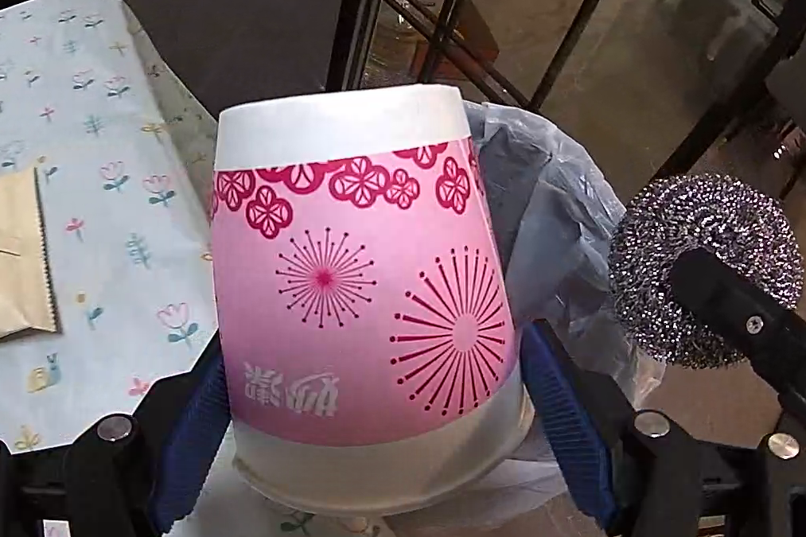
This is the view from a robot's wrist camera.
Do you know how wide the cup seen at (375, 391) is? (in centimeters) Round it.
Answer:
About 6 cm
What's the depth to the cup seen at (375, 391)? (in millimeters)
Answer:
About 85 mm
